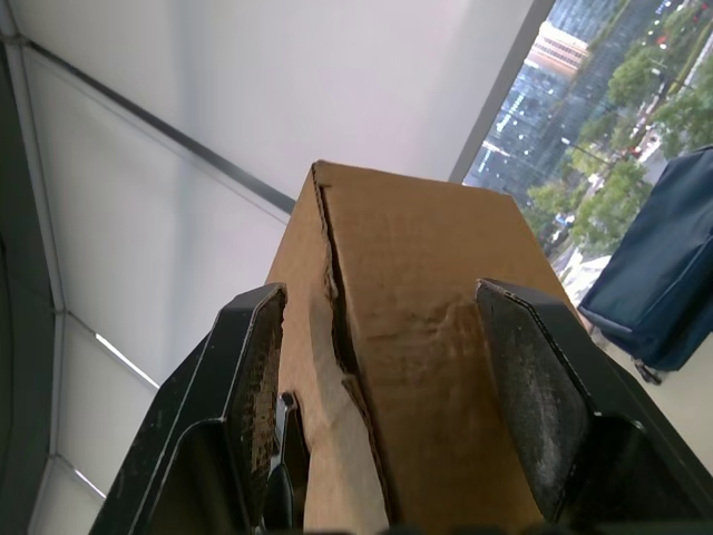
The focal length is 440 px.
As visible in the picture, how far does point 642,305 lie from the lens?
40.8cm

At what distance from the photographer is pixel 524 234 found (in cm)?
13.7

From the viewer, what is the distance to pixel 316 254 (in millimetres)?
111

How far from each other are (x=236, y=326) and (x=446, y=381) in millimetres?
45

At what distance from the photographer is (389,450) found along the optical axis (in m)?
0.080

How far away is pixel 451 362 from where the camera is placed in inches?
3.73

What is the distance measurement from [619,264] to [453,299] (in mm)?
466

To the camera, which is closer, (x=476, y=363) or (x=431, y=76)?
(x=476, y=363)

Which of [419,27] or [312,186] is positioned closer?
[312,186]

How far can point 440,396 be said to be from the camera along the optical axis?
89 millimetres

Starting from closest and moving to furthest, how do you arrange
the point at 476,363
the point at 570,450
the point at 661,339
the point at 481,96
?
the point at 570,450
the point at 476,363
the point at 661,339
the point at 481,96

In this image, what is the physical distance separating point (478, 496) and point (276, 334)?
0.163 ft

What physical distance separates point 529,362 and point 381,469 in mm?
33

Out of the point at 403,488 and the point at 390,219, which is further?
the point at 390,219

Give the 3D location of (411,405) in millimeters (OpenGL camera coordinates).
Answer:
(10, -27, -86)

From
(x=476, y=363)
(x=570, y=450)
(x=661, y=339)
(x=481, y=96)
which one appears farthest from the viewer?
(x=481, y=96)

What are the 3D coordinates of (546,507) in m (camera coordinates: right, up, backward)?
(0.031, -0.040, -0.071)

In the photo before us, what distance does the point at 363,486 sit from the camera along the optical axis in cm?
8.3

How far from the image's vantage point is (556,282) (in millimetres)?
131

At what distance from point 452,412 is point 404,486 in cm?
1.8

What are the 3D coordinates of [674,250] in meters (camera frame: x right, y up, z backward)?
(0.306, 0.018, -0.416)

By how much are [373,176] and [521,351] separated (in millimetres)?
66

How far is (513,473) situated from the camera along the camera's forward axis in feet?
0.270
